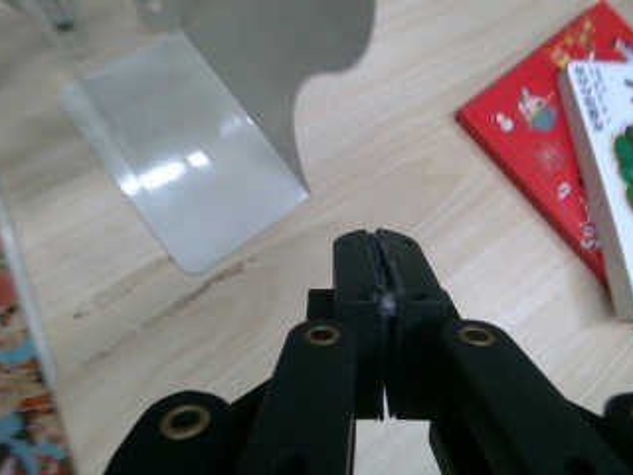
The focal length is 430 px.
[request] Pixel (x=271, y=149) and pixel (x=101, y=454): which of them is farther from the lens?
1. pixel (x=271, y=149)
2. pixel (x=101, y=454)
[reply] 1.
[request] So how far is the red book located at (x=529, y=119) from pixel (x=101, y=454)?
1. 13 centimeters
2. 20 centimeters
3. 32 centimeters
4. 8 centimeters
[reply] 3.
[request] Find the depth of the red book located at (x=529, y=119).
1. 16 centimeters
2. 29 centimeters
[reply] 2.
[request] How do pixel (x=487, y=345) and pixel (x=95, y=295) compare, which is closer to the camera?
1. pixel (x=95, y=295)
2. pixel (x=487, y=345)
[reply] 2.
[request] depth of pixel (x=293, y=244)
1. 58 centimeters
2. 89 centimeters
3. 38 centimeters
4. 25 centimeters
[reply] 4.
